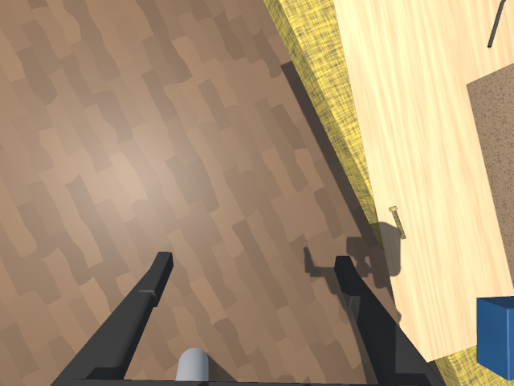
L/R of the point at <384, 51> w.r.t. gripper: right
claw tip to the point at <424, 178> distance (centimeters): 17.7
the block at <495, 334> forward distance from tips along the tool axis (centimeters): 3.1
the block at <495, 334> left/right from fingers (centimeters; count right as positive): 19.9
the bolt left/right of gripper: right
lateral correction for the point at <414, 86> (centimeters; use signs: + is right): 13.9
Gripper-view vertical move to the block at <495, 334>: down
